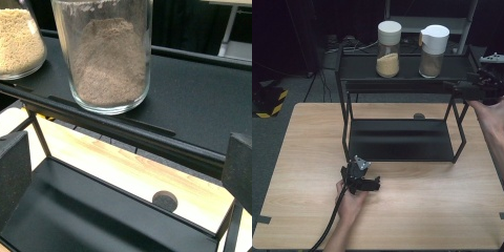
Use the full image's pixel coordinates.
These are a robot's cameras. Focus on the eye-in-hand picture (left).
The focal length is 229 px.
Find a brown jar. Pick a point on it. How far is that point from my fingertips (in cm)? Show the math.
Where the fingertips would meet: at (124, 139), depth ≈ 11.2 cm
Brown jar: at (107, 57), depth ≈ 13.0 cm
Forward = object depth - fingertip depth = 13.0 - 11.2 = 1.8 cm
Right of the fingertips ≈ -0.8 cm
Down from the fingertips ≈ -4.6 cm
Total distance = √(forward² + right² + down²) = √(1.8² + (-0.8)² + (-4.6)²) = 5.0 cm
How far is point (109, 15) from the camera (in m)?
0.116
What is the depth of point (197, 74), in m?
0.197
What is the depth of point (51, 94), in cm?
19.1
